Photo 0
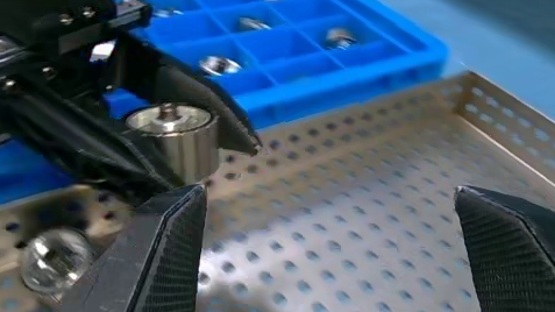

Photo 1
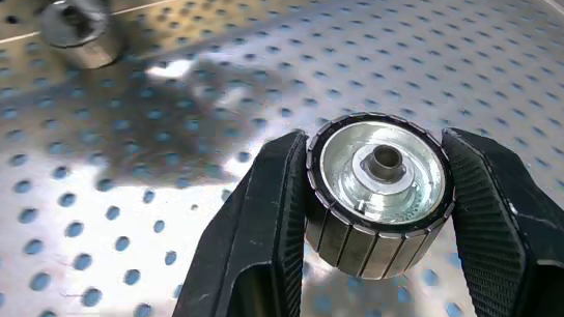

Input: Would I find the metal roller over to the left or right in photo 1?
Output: Right.
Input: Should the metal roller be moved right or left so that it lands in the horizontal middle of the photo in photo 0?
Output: Right.
